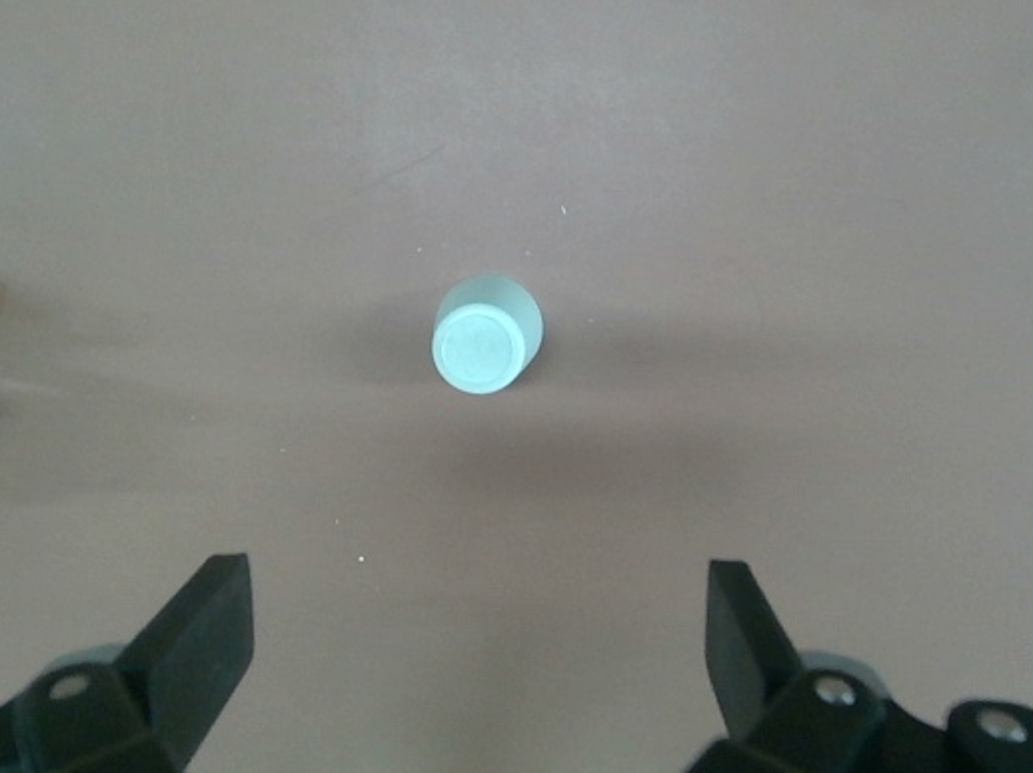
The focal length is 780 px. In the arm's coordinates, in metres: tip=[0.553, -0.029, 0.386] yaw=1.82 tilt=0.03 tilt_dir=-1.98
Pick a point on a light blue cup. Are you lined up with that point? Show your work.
Light blue cup: pixel (486, 342)
Spot straight below the gripper: (527, 341)
Offset right in the image ≈ -0.024 m
Offset up in the image ≈ 0.001 m
Image right, in the arm's axes = (cos(yaw), sin(yaw)) = (cos(1.82), sin(1.82)) = (-0.247, 0.969)
Image up, in the arm's axes = (-sin(yaw), cos(yaw)) = (-0.969, -0.247)
Move = offset right * image right + offset up * image up = -0.024 * (-0.247, 0.969) + 0.001 * (-0.969, -0.247) = (0.005, -0.024) m
Goal = tip + move = (0.553, -0.029) + (0.005, -0.024) = (0.558, -0.053) m
Length of the move = sqrt(0.005^2 + (-0.024)^2) = 0.025 m
Lined up (within 0.02 m)? 0.025 >= 0.02, so no
